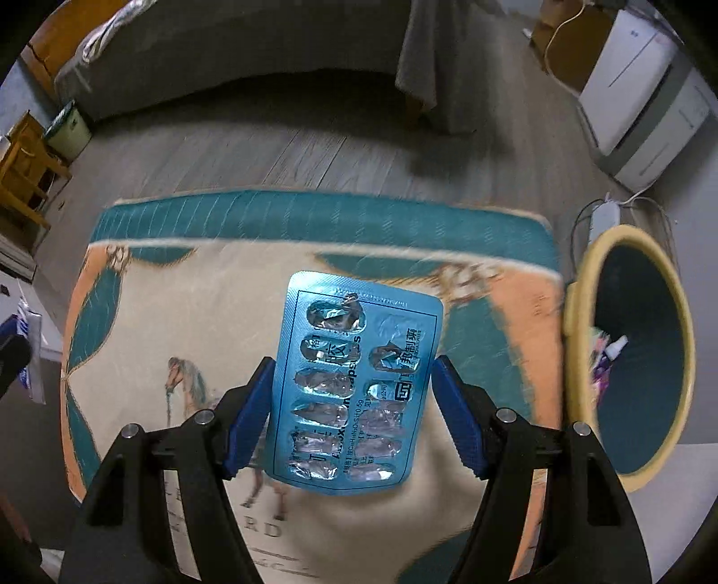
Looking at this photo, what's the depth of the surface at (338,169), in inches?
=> Approximately 20.3 inches.
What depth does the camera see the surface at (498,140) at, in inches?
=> Maybe 21.3 inches.
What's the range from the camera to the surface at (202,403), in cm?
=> The camera is 17.6 centimeters from the surface at (202,403).
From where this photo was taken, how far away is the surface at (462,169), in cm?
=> Close to 50.9 centimeters.
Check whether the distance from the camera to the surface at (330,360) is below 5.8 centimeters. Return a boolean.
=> False
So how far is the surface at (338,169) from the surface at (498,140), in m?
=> They're about 0.413 meters apart.
